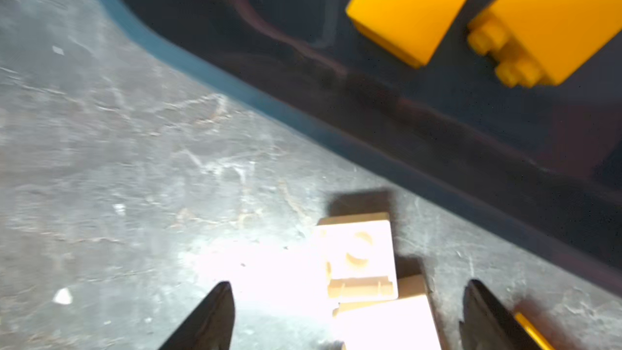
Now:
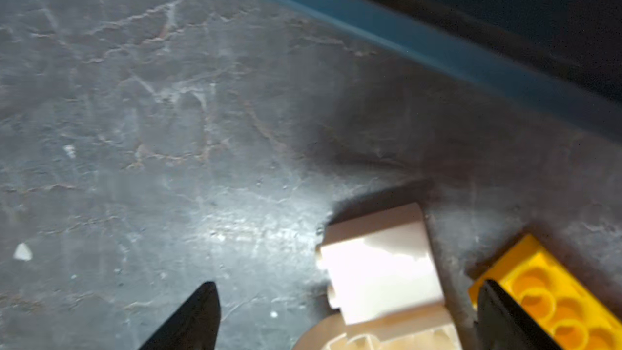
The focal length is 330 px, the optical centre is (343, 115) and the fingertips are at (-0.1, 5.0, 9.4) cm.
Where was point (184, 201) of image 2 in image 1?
[217, 261]
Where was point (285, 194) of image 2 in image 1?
[308, 261]
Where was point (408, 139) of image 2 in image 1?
[417, 221]
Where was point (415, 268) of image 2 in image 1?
[421, 340]
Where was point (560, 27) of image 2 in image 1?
[545, 142]
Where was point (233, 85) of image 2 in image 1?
[269, 164]
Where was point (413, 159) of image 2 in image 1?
[421, 239]
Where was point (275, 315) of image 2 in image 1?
out of view
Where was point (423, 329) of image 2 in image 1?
out of view
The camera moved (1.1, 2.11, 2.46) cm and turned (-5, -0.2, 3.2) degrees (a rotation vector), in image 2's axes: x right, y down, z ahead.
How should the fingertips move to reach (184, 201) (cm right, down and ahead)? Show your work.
In image 1: (217, 261)
Lens distortion: small
Without the rotation = (217, 261) rotated by (5, 0.2, -3.2) degrees = (230, 234)
Parallax in x = 230 - 184 = 46 px
Pixels from centre = 230 - 343 = -113 px
Depth = (focal length * move right - pixels from centre * move ahead) / parallax = (330 * 1.1 - (-113) * 2.46) / 46 = (363 - (-277.98)) / 46 = 640.98 / 46 = 13.9 cm
Right of the camera ≈ -6.7 cm
Down from the camera ≈ 3.4 cm
Offset = (right, down, depth) - fingertips = (-6.7, 3.4, 13.9) - (-0.1, 5.0, 9.4) = (-6.6, -1.6, 4.5) cm
Between the fingers? no
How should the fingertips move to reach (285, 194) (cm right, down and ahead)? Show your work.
In image 1: (308, 261)
Lens distortion: small, but non-square pixels can throw off triangulation
Depth ≈ 13.5 cm
Right of the camera ≈ -2.3 cm
Down from the camera ≈ 3.0 cm
Offset = (right, down, depth) - fingertips = (-2.3, 3.0, 13.5) - (-0.1, 5.0, 9.4) = (-2.2, -2.0, 4.1) cm
Between the fingers? no
